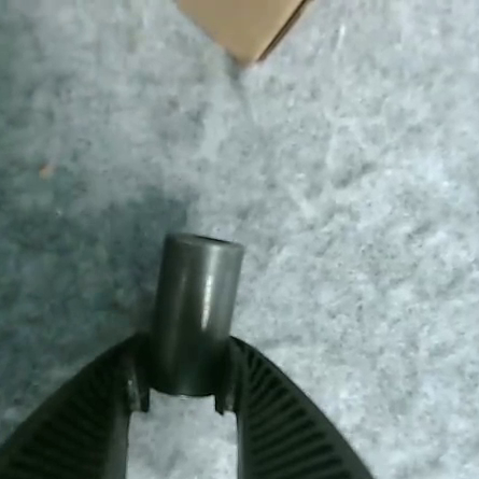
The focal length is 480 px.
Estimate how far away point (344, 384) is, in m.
0.15
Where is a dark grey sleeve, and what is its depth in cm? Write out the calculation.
Pixel: (195, 311)
Opposite edges: (180, 394), (205, 237)
Apparent size = √((205 - 180)² + (394 - 237)²) = 159 px
Physical size ≈ 3.7 cm
Depth = focal length · physical size / apparent size = 480 · 3.7 / 159 = 11.2 cm
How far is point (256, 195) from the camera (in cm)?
14.5
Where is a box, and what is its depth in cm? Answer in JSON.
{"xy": [245, 25], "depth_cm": 13.1}
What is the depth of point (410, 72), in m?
0.17
